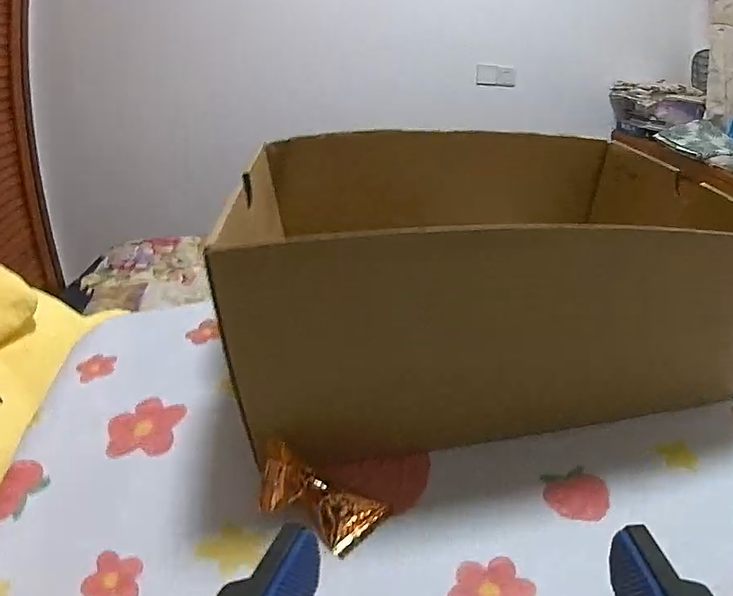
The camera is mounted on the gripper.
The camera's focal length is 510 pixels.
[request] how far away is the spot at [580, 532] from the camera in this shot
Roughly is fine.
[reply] about 20 centimetres
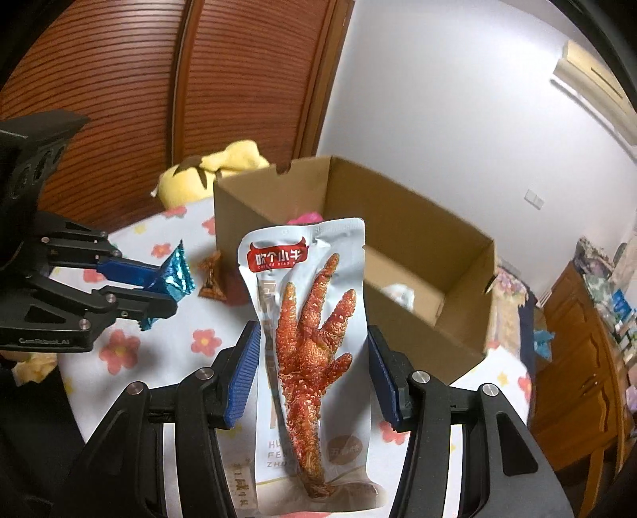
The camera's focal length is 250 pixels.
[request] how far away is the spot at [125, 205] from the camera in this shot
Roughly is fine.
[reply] about 70 centimetres
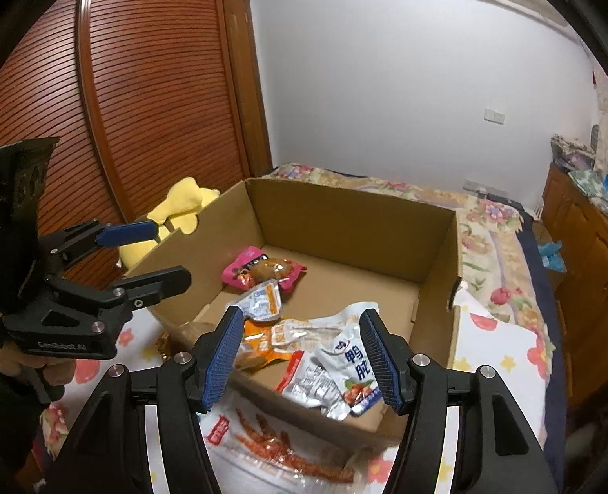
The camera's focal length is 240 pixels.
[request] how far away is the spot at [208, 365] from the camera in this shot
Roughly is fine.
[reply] about 7 centimetres
